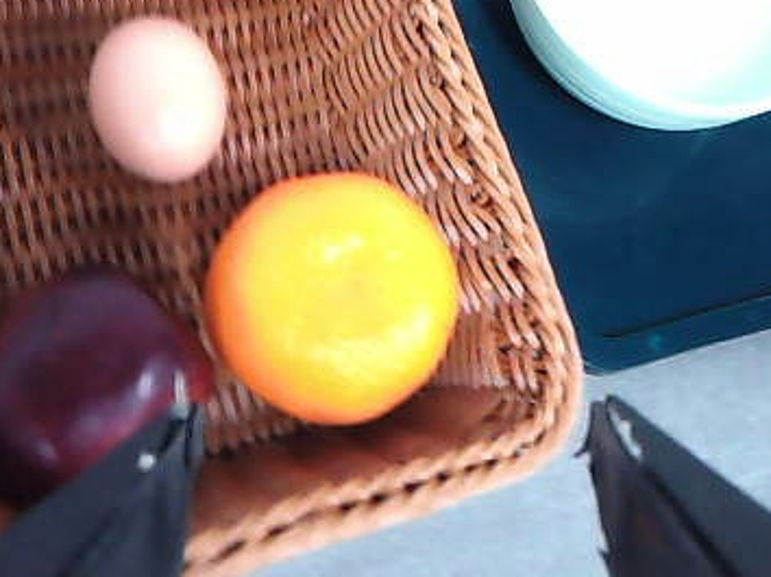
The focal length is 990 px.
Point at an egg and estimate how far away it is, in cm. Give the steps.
Location: (155, 90)
Edge pixels: (156, 16), (156, 179)
Span in the image = 179 - 16 = 163 px
Real span ≈ 5.6 cm
Distance = focal length × real span / span in the image = 990 × 5.6 / 163 = 34.0 cm
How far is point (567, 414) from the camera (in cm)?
29.8
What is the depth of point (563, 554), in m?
0.349
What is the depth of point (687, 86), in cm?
41.2
